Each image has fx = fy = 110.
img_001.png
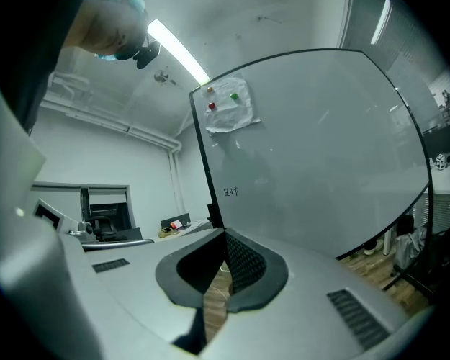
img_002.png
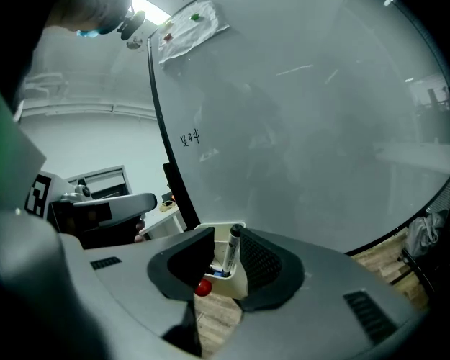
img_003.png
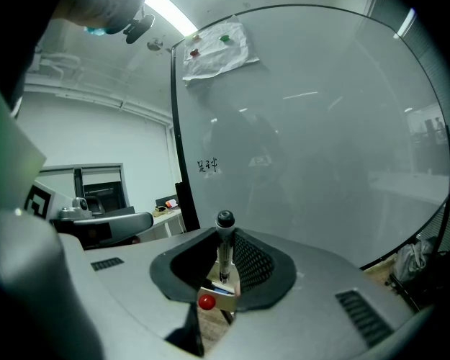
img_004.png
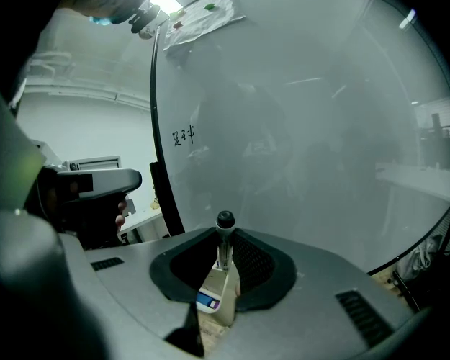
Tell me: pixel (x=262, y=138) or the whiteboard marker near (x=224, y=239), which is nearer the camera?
The whiteboard marker near (x=224, y=239)

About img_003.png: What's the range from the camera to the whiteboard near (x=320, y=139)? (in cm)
Approximately 14.9 centimetres

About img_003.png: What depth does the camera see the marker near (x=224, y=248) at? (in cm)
Approximately 10.2 centimetres

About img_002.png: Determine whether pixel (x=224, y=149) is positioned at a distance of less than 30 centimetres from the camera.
Yes

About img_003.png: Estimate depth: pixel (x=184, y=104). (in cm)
Approximately 23.8 centimetres

